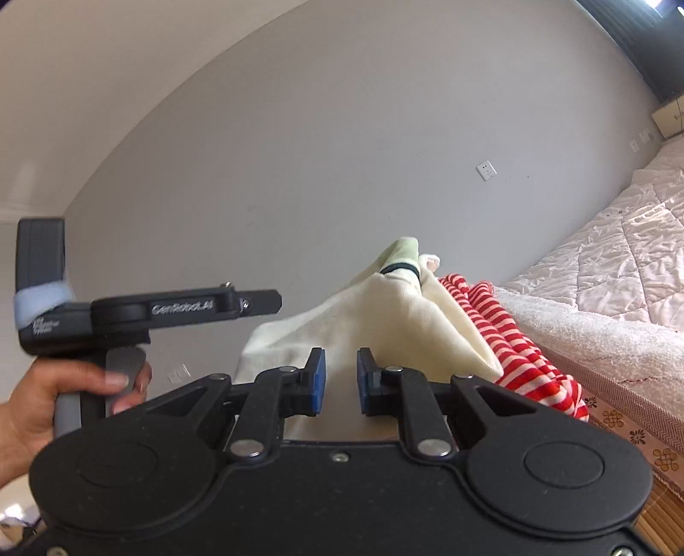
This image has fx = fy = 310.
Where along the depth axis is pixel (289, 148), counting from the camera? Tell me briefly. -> Depth: 1.55 m.
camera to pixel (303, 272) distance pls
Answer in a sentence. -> The camera is 1.58 m from pixel (303, 272).
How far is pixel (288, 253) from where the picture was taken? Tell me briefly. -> Approximately 1.58 m.
